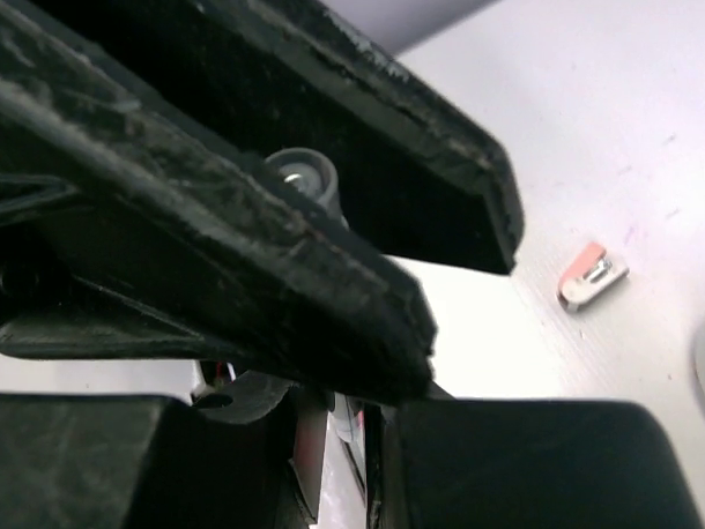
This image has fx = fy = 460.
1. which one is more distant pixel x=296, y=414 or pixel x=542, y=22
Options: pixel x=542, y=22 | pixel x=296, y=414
pixel x=542, y=22
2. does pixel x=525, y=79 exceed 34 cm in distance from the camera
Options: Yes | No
Yes
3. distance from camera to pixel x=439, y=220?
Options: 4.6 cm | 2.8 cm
4.6 cm
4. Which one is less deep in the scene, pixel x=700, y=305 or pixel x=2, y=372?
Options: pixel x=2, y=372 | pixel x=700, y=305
pixel x=700, y=305
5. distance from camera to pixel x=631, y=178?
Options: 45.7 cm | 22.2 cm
45.7 cm
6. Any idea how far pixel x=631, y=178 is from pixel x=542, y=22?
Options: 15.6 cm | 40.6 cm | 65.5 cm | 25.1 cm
25.1 cm
